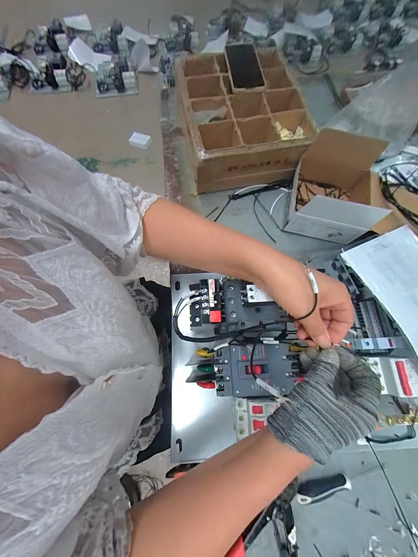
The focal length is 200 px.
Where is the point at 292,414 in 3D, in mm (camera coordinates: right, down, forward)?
(84, 136, 204)

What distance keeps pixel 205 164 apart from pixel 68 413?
0.456 meters

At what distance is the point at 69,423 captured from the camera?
161mm

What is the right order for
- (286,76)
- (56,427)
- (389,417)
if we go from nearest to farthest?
1. (56,427)
2. (389,417)
3. (286,76)

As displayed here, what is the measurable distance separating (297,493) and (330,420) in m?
0.241

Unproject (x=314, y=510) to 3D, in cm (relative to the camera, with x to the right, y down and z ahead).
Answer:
(16.8, 37.0, 32.4)

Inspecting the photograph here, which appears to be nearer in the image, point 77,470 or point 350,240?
point 77,470

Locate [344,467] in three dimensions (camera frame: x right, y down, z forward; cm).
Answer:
(22.6, 31.6, 34.1)

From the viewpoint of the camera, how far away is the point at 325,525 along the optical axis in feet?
1.048

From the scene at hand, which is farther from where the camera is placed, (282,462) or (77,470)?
(282,462)

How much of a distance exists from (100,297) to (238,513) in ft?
0.794

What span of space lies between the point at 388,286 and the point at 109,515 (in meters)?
0.492

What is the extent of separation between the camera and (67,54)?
5.122 ft

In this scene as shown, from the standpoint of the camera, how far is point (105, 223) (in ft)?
0.757

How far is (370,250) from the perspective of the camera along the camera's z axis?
0.370 metres

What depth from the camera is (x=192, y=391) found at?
47.9 cm

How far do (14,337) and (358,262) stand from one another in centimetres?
45.1

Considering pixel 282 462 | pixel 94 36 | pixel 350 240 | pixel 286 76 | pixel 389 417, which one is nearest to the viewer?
pixel 282 462

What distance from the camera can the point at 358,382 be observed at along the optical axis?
0.714 ft

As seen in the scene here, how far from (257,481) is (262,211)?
18.59 inches

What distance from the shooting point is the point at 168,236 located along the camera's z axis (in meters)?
0.268

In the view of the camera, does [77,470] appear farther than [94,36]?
No

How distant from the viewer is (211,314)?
0.890 ft
